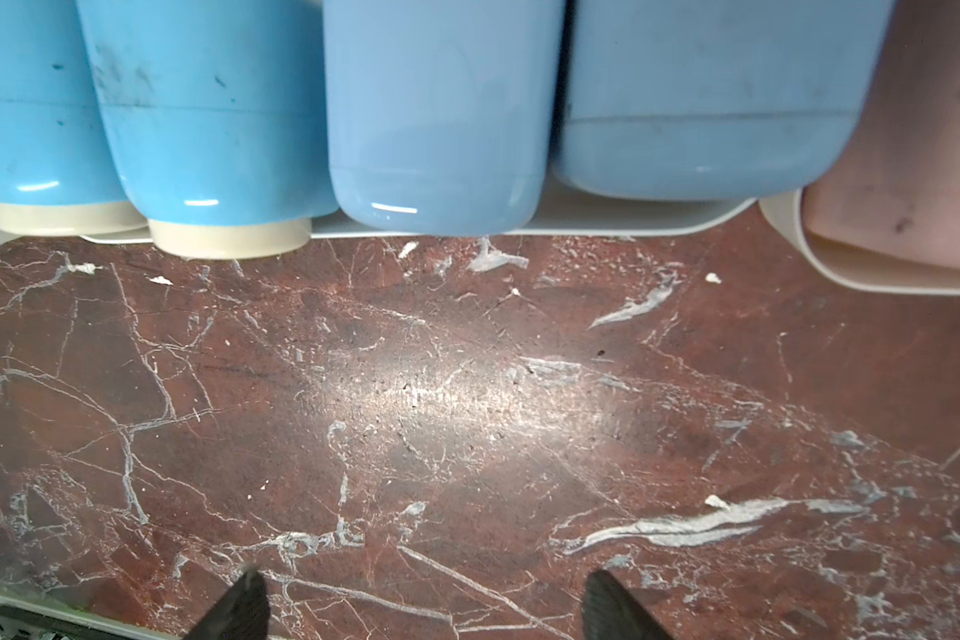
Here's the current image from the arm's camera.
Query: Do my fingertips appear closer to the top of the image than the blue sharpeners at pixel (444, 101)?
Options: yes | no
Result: no
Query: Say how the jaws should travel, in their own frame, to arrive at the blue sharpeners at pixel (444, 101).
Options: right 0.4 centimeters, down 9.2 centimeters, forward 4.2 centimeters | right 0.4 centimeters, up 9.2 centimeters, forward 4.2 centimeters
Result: right 0.4 centimeters, up 9.2 centimeters, forward 4.2 centimeters
